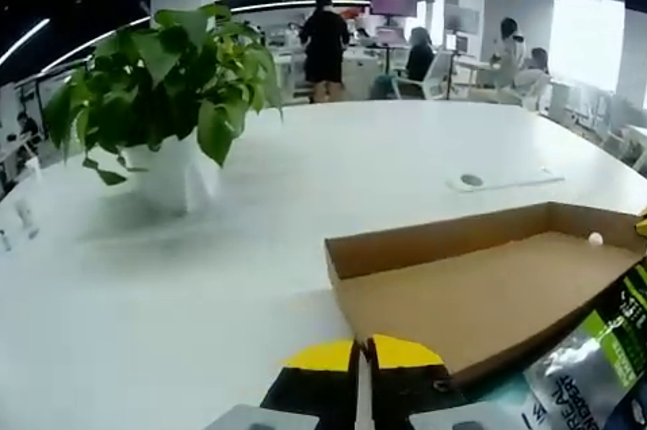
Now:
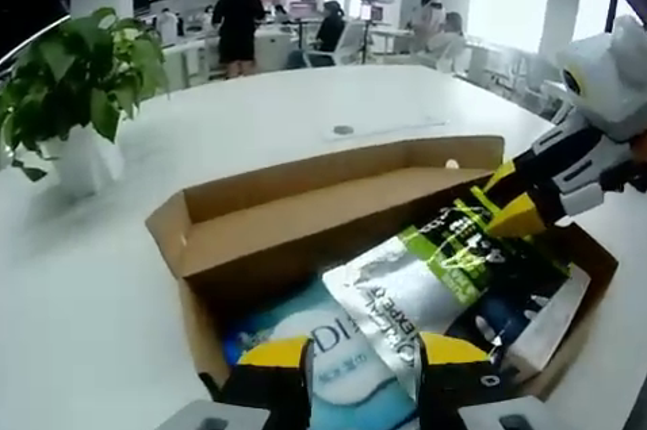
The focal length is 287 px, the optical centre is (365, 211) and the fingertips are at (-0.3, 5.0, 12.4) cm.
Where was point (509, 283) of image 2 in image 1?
out of view
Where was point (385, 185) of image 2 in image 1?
[538, 257]
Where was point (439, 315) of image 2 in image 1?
[607, 400]
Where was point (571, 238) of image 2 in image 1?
out of view
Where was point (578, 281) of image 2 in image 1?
out of view
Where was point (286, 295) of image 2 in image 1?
[484, 387]
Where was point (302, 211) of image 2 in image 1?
[467, 279]
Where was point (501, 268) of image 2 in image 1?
out of view
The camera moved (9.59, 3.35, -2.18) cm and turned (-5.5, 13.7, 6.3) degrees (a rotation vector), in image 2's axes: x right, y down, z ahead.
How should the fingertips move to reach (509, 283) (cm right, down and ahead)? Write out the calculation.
Match in image 1: out of view, so can't triangulate
Depth: about 18.3 cm
Right of the camera: about 10.4 cm
Down from the camera: about 5.2 cm
From the fingertips = (right, down, depth) - fingertips = (10.4, 5.2, 18.3) - (-0.3, 5.0, 12.4) = (10.7, 0.2, 5.9) cm
Is that point where the fingertips would close? no
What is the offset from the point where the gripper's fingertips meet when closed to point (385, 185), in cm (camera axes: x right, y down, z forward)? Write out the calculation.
Match in image 1: (538, 257)
Lens distortion: too large to triangulate
Depth: about 30.3 cm
Right of the camera = (x - centre x) * depth / focal length = (385 - 365) * 30.3 / 287 = 2.1 cm
Down from the camera = (y - centre y) * depth / focal length = (185 - 211) * 30.3 / 287 = -2.7 cm
From the fingertips = (right, down, depth) - fingertips = (2.1, -2.7, 30.3) - (-0.3, 5.0, 12.4) = (2.4, -7.7, 17.9) cm
Is that point where the fingertips would close? no
